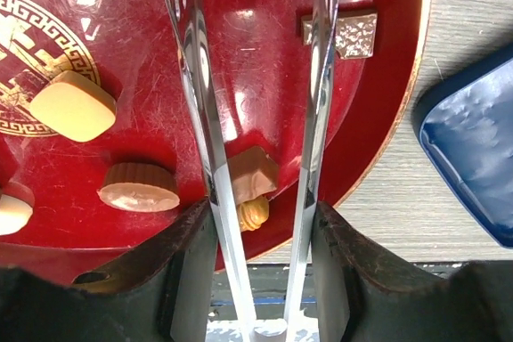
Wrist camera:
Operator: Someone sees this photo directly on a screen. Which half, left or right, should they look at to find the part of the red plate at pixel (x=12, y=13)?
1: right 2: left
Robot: 2
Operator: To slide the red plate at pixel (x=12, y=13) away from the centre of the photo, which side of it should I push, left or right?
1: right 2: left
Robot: 1
